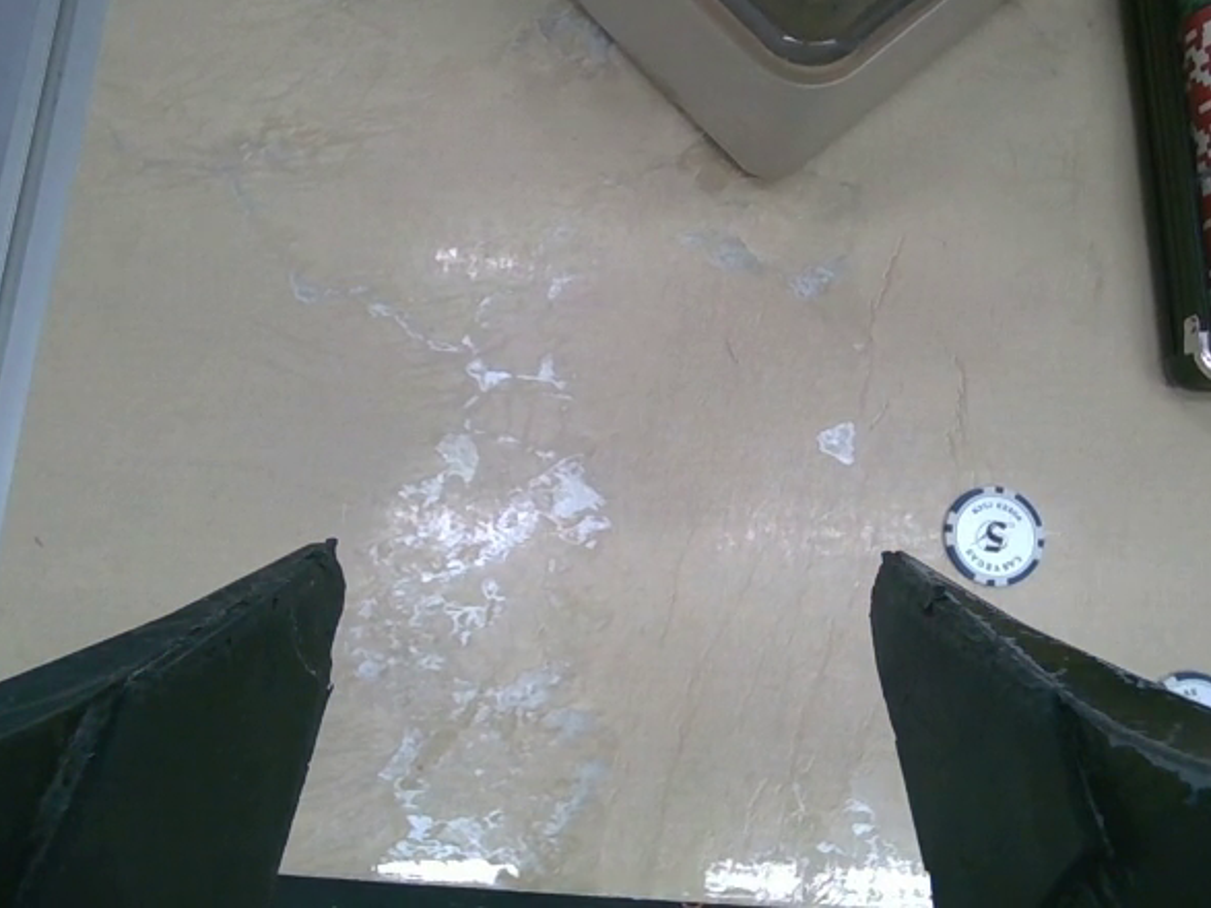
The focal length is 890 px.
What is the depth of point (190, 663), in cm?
9.6
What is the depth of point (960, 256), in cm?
37.9
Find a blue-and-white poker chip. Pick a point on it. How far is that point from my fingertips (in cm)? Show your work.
Where the fingertips would meet: at (607, 566), depth ≈ 14.8 cm
Blue-and-white poker chip: at (997, 541), depth ≈ 35.6 cm
Forward = object depth - fingertip depth = 35.6 - 14.8 = 20.8 cm
Right of the fingertips ≈ 14.6 cm
Down from the fingertips ≈ 2.5 cm
Distance = √(forward² + right² + down²) = √(20.8² + 14.6² + 2.5²) = 25.5 cm
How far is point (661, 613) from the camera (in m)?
0.351
